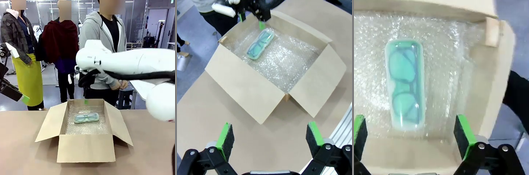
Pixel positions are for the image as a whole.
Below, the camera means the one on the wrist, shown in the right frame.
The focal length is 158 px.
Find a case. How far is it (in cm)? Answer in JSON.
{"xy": [405, 83], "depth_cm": 25.9}
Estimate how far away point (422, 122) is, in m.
0.279
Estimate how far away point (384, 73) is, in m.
0.274
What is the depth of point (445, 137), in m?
0.309
